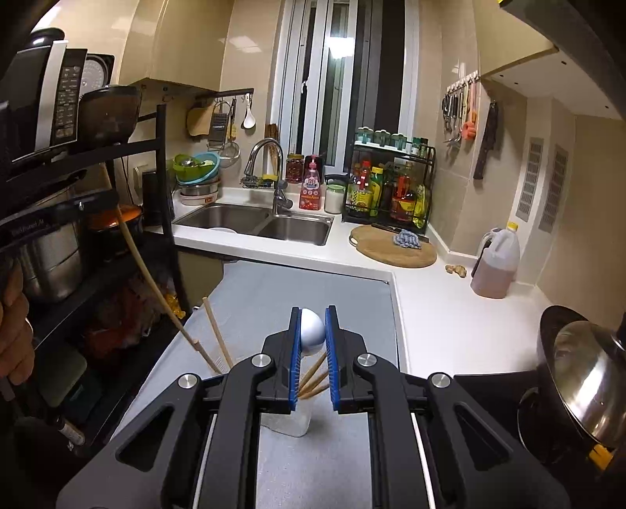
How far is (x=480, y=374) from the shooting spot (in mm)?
356

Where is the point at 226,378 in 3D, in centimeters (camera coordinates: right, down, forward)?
(-3.0, 4.2, 7.1)

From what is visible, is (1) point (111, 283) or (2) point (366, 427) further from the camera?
(1) point (111, 283)

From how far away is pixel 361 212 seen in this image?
3.551 ft

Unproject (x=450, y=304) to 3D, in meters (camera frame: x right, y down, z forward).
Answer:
(0.386, 0.134, 0.581)

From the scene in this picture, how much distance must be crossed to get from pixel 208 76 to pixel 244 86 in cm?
21.6

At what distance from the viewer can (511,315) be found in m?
0.53

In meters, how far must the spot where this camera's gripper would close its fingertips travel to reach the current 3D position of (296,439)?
0.32

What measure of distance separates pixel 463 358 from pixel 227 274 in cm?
68.6

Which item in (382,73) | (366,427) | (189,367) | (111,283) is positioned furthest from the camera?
(382,73)

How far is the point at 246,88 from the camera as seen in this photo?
3.404 ft

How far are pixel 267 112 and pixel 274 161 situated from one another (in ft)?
0.92

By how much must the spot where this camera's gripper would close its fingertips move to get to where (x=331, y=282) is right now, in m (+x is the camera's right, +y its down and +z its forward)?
(0.058, 0.041, 0.591)

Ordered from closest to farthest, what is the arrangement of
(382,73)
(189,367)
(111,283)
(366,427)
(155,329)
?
(366,427), (189,367), (111,283), (155,329), (382,73)

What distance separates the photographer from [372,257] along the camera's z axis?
787 mm

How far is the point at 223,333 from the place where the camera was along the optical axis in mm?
504

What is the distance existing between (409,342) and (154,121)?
138.3 centimetres

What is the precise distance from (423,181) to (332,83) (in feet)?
2.36

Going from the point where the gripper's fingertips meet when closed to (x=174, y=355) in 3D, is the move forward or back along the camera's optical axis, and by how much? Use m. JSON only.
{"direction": "forward", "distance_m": 0.295}

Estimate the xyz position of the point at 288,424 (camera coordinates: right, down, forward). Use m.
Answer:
(-0.038, 0.265, 0.312)

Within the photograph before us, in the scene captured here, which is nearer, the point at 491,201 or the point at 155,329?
the point at 491,201

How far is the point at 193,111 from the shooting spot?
1100 millimetres

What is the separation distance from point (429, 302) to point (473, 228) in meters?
0.36

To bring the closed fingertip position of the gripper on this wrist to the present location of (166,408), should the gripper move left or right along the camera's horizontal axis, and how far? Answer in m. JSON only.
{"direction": "left", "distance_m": 0.046}

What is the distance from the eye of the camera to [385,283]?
72.6cm

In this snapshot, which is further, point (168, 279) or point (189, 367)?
point (168, 279)

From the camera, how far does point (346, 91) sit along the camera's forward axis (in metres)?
1.06
